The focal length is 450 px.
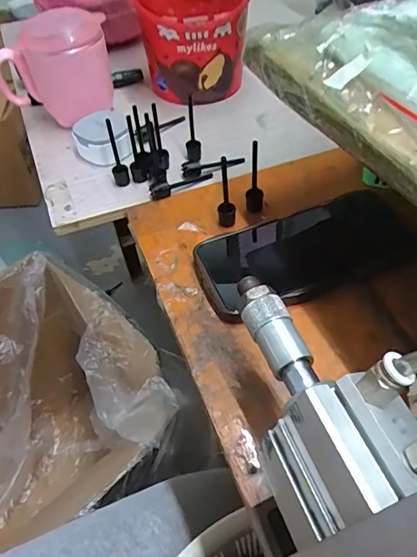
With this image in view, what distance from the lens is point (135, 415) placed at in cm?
59.8

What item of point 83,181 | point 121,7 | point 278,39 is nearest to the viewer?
point 278,39

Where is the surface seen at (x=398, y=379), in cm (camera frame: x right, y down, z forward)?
(7.3, 3.9, 16.9)

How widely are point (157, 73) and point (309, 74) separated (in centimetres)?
28.1

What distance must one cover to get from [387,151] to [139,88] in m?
0.385

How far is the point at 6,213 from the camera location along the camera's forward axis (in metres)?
1.502

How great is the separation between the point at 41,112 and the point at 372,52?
0.388 m

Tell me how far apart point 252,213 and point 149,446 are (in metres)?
0.321

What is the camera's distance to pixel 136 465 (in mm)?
542

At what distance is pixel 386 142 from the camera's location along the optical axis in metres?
0.224

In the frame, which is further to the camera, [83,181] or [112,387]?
[112,387]

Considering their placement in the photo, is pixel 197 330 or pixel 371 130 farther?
pixel 197 330

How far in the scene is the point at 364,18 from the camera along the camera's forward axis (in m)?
0.275

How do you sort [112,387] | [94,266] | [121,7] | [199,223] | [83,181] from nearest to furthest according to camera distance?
[199,223], [83,181], [121,7], [112,387], [94,266]

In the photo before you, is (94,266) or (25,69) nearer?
(25,69)

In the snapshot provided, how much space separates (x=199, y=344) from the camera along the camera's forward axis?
309 millimetres

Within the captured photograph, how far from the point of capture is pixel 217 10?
45.0 centimetres

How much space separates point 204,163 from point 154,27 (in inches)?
5.81

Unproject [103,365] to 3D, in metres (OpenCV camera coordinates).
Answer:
(-0.155, 0.130, 0.668)

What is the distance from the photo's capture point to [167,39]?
1.526 feet

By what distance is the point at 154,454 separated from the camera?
1.786ft

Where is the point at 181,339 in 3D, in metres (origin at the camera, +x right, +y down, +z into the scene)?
(-0.019, 0.043, 0.315)

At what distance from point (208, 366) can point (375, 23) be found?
231 millimetres
